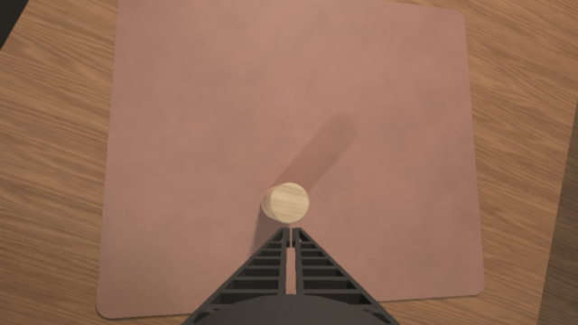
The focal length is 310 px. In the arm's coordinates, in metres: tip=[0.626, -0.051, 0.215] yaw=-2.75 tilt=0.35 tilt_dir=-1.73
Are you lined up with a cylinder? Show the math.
Cylinder: pixel (285, 203)
Going straight down, the gripper lands at: (258, 215)
Offset right in the picture ≈ 0.017 m
Offset up in the picture ≈ 0.013 m
Picture right, in the arm's axes = (cos(yaw), sin(yaw)) = (cos(-2.75), sin(-2.75)) = (-0.924, -0.382)
Picture up, in the arm's axes = (-sin(yaw), cos(yaw)) = (0.382, -0.924)
Move = offset right × picture right + offset up × picture up = 0.017 × (-0.924, -0.382) + 0.013 × (0.382, -0.924) = (-0.011, -0.019) m
New position = tip + move = (0.626, -0.051) + (-0.011, -0.019) = (0.615, -0.070) m
Distance to move = √((-0.011)² + (-0.019)²) = 0.022 m
Lined up (within 0.02 m)? 0.022 ≥ 0.02, so no
